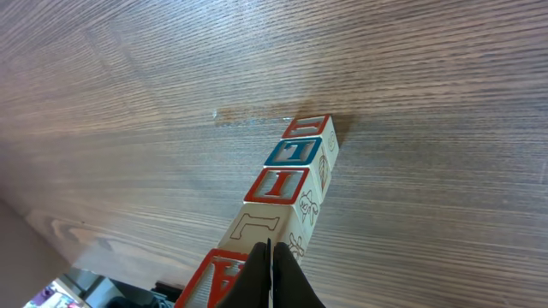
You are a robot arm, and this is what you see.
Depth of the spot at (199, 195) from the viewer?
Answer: roughly 31.8 cm
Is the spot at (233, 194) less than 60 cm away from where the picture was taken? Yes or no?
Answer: yes
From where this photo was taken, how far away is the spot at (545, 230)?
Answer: roughly 18.6 cm
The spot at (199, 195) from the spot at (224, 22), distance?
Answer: roughly 19.6 cm
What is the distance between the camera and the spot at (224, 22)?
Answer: roughly 18.7 cm
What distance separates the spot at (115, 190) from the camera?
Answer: roughly 39.0 cm
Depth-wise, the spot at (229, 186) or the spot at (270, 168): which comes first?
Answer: the spot at (270, 168)
